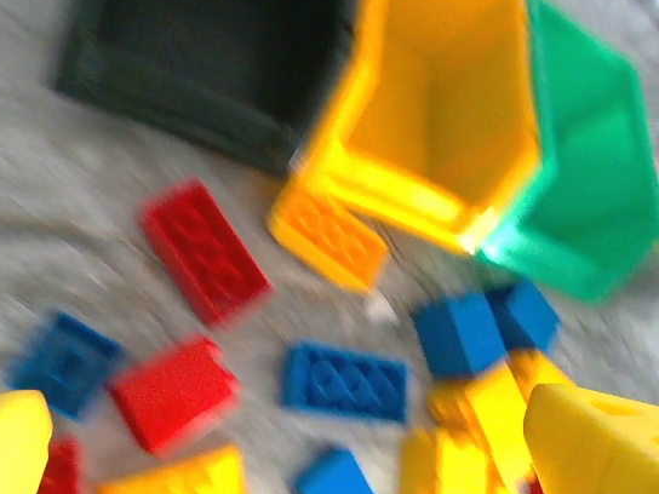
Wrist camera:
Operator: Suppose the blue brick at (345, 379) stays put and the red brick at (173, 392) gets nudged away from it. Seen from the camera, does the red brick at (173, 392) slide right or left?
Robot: left
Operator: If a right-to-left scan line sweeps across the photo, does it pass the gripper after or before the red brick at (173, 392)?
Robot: before
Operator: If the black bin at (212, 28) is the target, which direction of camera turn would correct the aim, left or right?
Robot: left
